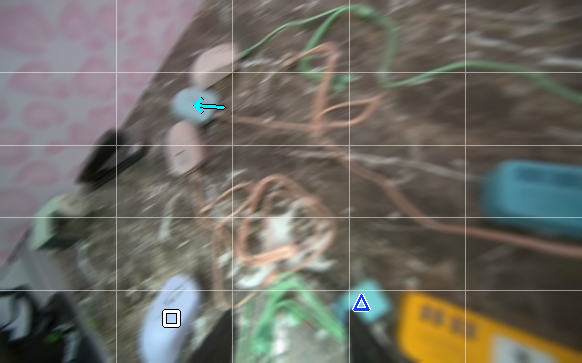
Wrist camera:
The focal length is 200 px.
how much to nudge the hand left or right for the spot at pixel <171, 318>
0.147 m to the left
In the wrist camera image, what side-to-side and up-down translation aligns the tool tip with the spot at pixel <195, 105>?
0.173 m to the left / 0.040 m up
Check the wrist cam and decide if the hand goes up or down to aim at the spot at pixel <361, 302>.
down
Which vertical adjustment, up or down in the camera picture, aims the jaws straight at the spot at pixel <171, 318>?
down
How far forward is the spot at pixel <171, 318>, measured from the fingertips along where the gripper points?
0.093 m
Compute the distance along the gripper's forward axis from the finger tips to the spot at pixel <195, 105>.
0.326 m
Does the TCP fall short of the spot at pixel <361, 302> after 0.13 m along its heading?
no
